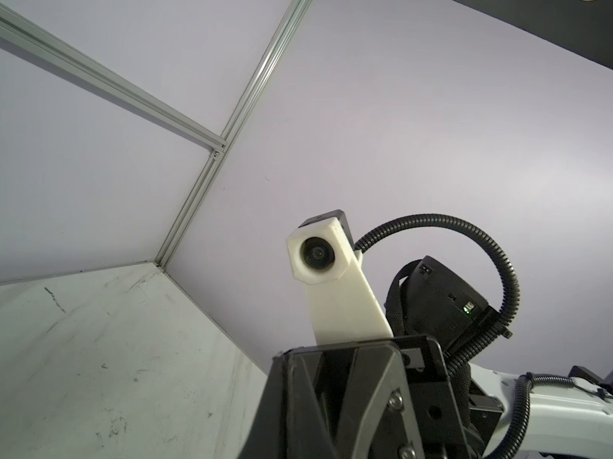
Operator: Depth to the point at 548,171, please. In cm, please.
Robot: about 58.2 cm
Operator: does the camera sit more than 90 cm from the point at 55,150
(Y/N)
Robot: N
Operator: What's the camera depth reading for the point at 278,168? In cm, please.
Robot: about 71.2 cm
